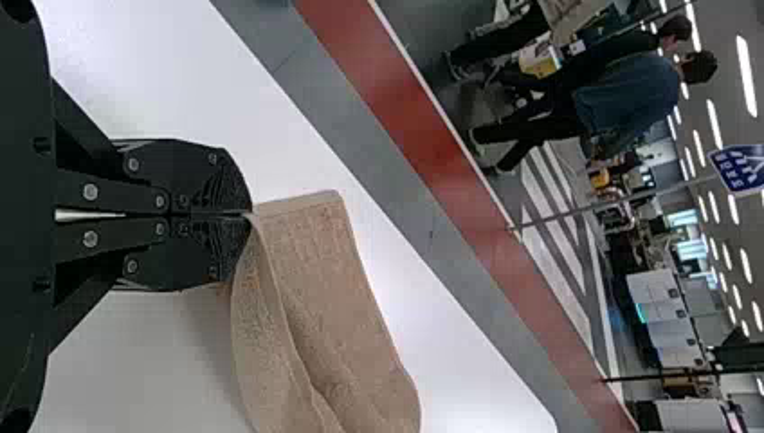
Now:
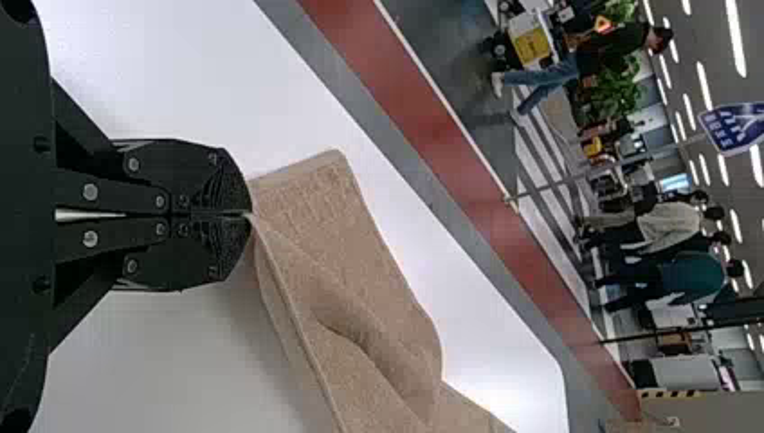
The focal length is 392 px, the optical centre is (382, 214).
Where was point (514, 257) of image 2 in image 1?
[516, 288]
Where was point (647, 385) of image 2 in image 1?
[651, 428]
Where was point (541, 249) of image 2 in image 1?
[543, 279]
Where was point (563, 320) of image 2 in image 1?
[562, 354]
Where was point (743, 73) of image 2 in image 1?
[754, 112]
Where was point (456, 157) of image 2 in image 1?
[461, 185]
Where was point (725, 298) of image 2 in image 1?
[734, 342]
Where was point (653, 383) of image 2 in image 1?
[657, 426]
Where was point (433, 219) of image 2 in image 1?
[422, 262]
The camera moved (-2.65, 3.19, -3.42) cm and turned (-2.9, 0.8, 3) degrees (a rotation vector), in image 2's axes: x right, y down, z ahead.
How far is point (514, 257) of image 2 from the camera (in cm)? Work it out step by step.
In image 1: (516, 288)
Lens distortion: small
Corrected for the turn = (516, 288) rotated by (2.9, -0.8, -3) degrees = (512, 260)
Parallax in y = 260 - 257 = 3 px, too small to triangulate
Depth by eye ~ 337.2 cm
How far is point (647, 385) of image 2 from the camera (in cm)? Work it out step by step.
In image 1: (651, 428)
Lens distortion: small
Corrected for the turn = (651, 428) rotated by (2.9, -0.8, -3) degrees = (646, 387)
Parallax in y = 387 - 385 = 2 px, too small to triangulate
Depth by eye ~ 580.0 cm
